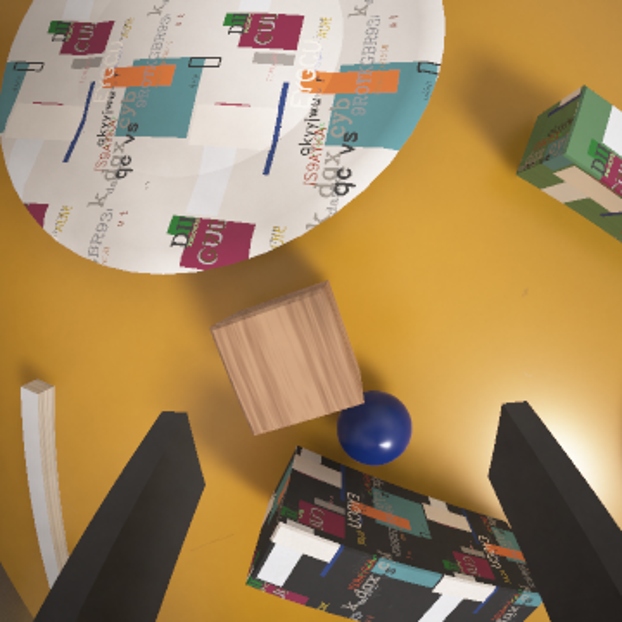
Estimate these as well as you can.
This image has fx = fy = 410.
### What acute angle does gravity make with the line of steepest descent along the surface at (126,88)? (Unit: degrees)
about 90 deg

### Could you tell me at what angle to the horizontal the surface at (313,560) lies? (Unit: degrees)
about 0 deg

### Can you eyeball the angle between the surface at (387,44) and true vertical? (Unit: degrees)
about 64 deg

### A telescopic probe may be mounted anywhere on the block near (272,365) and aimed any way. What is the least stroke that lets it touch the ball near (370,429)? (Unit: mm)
about 5 millimetres

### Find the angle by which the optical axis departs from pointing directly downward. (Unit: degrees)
about 9 deg

